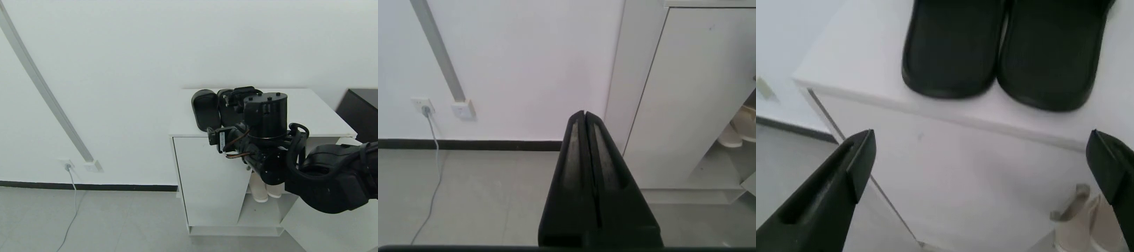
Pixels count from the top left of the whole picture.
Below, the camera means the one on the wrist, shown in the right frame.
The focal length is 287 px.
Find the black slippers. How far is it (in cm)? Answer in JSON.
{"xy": [951, 45], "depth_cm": 24.3}
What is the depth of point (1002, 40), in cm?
25.1
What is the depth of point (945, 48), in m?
0.242
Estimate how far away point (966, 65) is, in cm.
23.8
